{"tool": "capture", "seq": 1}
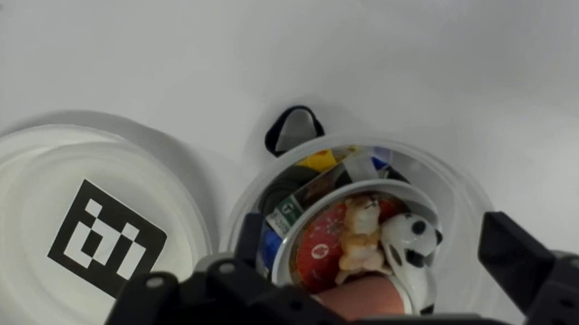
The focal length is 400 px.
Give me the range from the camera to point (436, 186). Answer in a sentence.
The estimated depth of point (436, 186) from the camera is 227 millimetres.
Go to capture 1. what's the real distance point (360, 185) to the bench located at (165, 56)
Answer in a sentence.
A straight line from point (360, 185) to the bench located at (165, 56) would be 127 millimetres long.
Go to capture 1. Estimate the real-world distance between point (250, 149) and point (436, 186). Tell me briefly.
Straight-line distance, point (250, 149) to point (436, 186): 107 millimetres.
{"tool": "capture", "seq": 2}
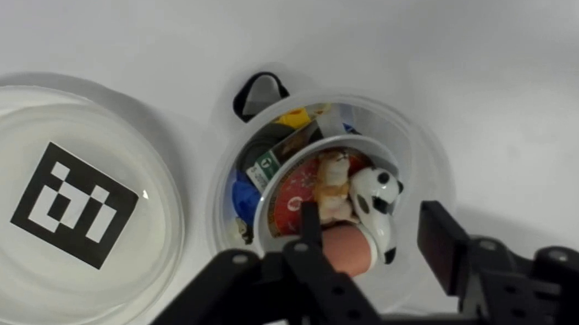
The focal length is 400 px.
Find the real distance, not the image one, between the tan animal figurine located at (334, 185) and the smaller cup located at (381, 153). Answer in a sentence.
Between the tan animal figurine located at (334, 185) and the smaller cup located at (381, 153), the distance is 29 millimetres.
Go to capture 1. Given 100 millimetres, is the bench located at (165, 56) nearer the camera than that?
no
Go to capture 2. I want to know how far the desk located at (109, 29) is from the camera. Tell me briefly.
The depth of the desk located at (109, 29) is 221 millimetres.
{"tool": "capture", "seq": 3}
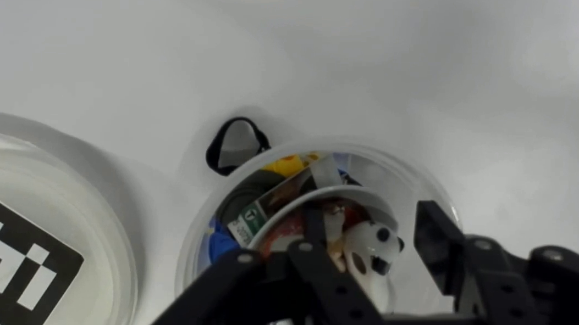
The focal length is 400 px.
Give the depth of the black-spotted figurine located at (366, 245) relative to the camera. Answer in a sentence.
From the viewpoint of this photo, the black-spotted figurine located at (366, 245) is 173 millimetres away.
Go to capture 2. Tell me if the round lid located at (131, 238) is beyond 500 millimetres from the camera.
no
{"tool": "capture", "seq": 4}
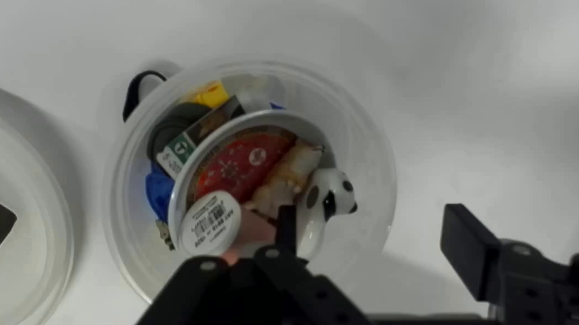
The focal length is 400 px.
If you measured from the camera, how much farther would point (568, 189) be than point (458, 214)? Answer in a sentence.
Point (568, 189) is farther from the camera than point (458, 214) by 148 millimetres.
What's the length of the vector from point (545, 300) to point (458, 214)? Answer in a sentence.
The segment joining point (545, 300) and point (458, 214) has a length of 60 millimetres.
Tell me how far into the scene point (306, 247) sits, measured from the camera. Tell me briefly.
The camera is separated from point (306, 247) by 176 millimetres.
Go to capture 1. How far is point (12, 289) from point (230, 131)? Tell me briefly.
The distance from point (12, 289) to point (230, 131) is 156 millimetres.
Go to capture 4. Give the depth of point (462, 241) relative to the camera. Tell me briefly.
The picture puts point (462, 241) at a depth of 145 millimetres.
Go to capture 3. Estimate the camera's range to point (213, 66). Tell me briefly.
Measured from the camera, point (213, 66) is 207 millimetres away.
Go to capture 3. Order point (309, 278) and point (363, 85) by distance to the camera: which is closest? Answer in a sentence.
Of point (309, 278) and point (363, 85), the one in front from the camera's view is point (309, 278).
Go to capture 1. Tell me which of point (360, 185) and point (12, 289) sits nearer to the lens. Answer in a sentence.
Between point (360, 185) and point (12, 289), the one closer to the camera is point (360, 185).
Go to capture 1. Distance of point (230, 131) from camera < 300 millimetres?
yes
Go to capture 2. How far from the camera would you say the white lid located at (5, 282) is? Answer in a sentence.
Judging by eye, the white lid located at (5, 282) is 235 millimetres from the camera.
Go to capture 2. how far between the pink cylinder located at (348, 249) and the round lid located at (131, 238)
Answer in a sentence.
The distance of the pink cylinder located at (348, 249) from the round lid located at (131, 238) is about 124 millimetres.
